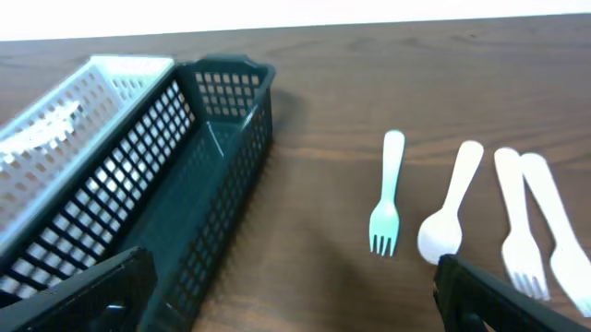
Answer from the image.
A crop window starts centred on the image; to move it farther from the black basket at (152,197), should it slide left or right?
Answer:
right
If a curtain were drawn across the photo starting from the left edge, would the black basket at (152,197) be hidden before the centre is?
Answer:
yes
